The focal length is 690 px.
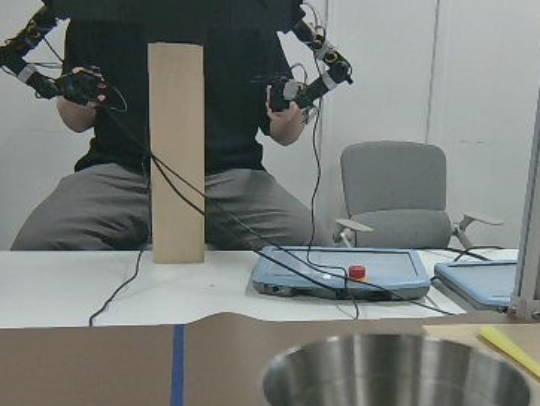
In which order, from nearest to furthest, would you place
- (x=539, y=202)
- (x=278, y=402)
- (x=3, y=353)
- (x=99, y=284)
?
(x=278, y=402)
(x=3, y=353)
(x=539, y=202)
(x=99, y=284)

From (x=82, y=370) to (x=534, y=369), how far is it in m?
0.39

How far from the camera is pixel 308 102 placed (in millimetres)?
1416

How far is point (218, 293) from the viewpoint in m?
1.15

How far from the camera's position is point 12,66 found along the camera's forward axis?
4.697 feet

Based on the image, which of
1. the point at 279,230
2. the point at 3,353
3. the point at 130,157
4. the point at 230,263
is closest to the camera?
the point at 3,353

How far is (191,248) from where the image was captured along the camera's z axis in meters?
1.32

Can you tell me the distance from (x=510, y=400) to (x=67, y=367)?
0.49m

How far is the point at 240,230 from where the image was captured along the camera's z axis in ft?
5.12

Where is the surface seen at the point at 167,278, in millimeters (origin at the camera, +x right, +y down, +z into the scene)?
(-178, 133, 1230)

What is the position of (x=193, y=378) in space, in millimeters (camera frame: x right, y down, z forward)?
(-66, 150, 593)

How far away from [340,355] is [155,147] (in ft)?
3.58

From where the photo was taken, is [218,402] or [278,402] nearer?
[278,402]

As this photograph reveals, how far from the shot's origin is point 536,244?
28.20 inches

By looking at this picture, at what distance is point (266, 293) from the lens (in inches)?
45.40

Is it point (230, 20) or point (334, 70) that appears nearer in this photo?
point (230, 20)

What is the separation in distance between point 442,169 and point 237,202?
1206mm

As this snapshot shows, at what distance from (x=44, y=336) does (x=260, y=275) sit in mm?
527

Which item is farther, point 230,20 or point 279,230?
point 279,230

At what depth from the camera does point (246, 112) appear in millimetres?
1729

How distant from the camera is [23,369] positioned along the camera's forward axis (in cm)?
60.8

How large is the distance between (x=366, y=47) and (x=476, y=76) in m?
0.46

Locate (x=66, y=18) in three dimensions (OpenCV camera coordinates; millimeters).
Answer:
(-340, -308, 1236)
